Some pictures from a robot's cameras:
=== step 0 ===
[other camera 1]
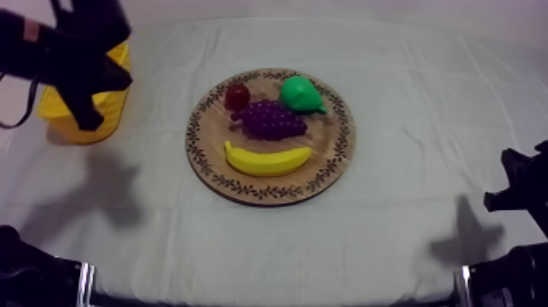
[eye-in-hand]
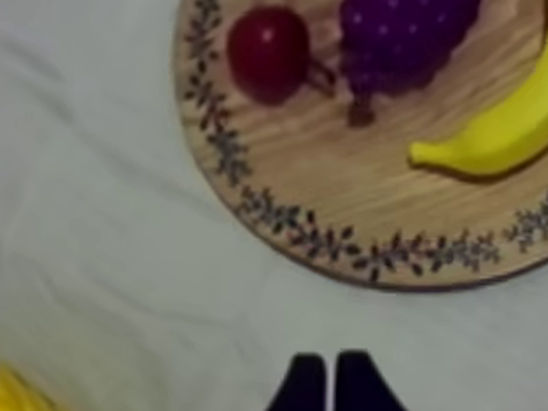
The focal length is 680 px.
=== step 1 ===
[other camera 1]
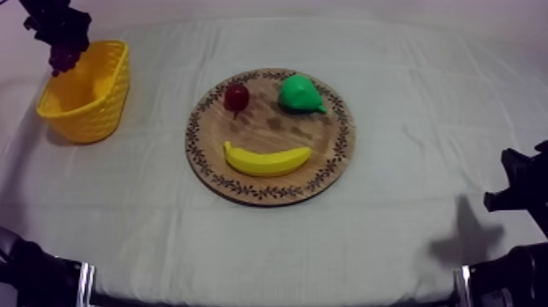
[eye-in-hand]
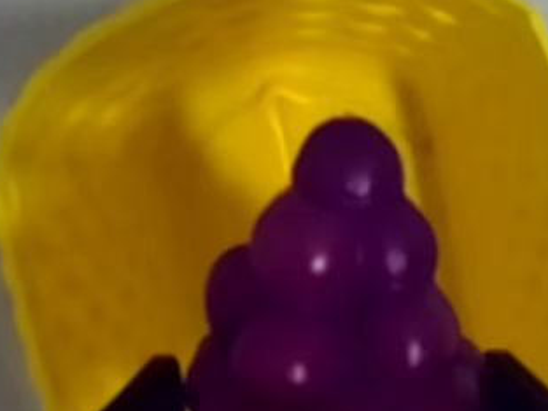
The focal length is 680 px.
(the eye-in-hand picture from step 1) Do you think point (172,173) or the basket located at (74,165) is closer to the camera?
The nearer to the camera, of point (172,173) and the basket located at (74,165), is the basket located at (74,165).
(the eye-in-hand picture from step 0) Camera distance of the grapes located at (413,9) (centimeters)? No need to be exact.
By my estimate, the grapes located at (413,9) are 35 cm from the camera.
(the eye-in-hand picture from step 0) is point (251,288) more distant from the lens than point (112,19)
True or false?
false
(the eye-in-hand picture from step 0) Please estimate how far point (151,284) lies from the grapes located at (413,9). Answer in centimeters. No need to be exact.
In the real scene, point (151,284) and the grapes located at (413,9) are separated by 23 cm, point to point.
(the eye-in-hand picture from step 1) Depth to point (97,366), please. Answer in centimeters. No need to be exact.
Point (97,366) lies at roughly 26 cm from the camera.
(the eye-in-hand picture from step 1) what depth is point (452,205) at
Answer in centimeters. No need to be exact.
Point (452,205) sits 30 cm from the camera.
